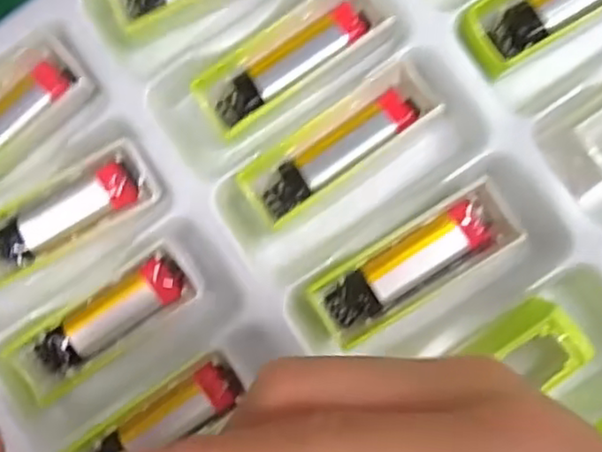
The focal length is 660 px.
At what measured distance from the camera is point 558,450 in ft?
0.43

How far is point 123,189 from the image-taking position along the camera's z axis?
26.8cm

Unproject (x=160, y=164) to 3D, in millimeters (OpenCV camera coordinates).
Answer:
(-56, -25, 261)

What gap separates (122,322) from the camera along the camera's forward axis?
262 mm

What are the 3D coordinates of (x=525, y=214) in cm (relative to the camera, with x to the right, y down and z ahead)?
(8.6, -0.4, 25.4)

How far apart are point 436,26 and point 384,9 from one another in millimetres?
21

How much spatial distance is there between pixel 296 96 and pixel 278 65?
0.02 m

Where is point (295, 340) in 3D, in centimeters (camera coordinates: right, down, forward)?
(-0.2, 4.4, 25.3)

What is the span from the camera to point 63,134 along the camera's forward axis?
0.886ft

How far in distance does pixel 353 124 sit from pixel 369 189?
3.0 centimetres

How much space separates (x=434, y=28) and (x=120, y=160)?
134 millimetres

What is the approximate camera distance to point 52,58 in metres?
0.27

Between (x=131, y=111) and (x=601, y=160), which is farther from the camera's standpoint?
(x=131, y=111)

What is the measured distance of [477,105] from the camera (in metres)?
0.25

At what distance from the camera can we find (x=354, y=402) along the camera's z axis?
0.487ft

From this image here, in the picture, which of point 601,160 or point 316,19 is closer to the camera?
point 601,160

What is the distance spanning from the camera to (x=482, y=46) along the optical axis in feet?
0.82

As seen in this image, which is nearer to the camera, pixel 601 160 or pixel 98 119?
pixel 601 160

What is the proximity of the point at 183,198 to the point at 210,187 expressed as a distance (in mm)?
12

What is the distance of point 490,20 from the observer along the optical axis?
25.7 centimetres

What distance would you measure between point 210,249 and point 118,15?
0.338 ft
